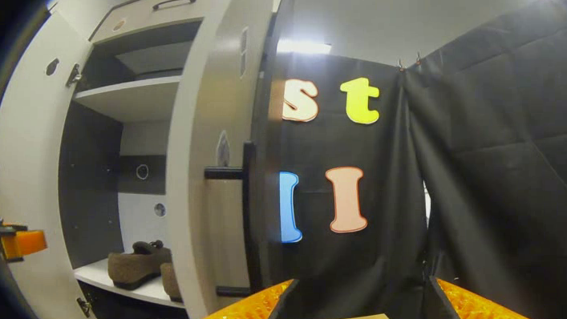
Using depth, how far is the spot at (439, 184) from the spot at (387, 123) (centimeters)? Roughly 45.9 cm.
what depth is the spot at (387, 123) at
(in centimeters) Roughly 120.5 cm.
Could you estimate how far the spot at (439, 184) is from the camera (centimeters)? Roughly 90.2 cm.
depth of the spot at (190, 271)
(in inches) Roughly 5.4 in.
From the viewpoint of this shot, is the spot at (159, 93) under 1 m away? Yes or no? Yes.
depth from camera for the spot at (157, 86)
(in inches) Roughly 18.7 in.
